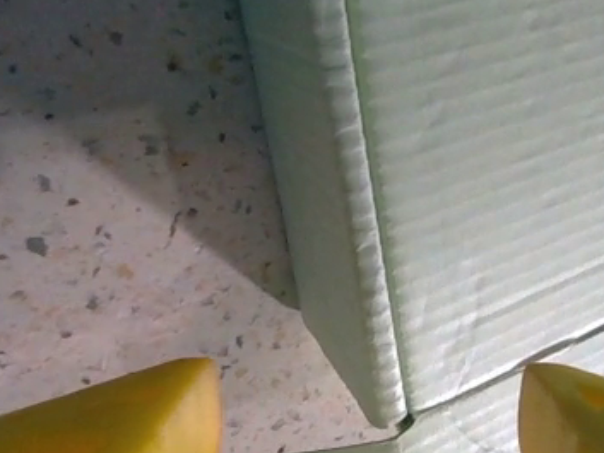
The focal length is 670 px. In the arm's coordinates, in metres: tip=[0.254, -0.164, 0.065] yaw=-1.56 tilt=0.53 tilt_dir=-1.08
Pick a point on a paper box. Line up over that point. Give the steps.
Paper box: pixel (574, 9)
Spot straight below the gripper: (251, 261)
Error right in the image: about 0.043 m
Error up in the image: about 0.053 m
Image right, in the arm's axes = (cos(yaw), sin(yaw)) = (cos(-1.56), sin(-1.56)) = (0.011, -1.000)
Image up, in the arm's axes = (-sin(yaw), cos(yaw)) = (1.000, 0.011)
Move = error right * image right + error up * image up = 0.043 * (0.011, -1.000) + 0.053 * (1.000, 0.011) = (0.053, -0.042) m
Goal = tip + move = (0.254, -0.164) + (0.053, -0.042) = (0.307, -0.206) m
Length of the move = sqrt(0.053^2 + (-0.042)^2) = 0.068 m
Lined up before moving (within 0.02 m)? 0.068 >= 0.02, so no
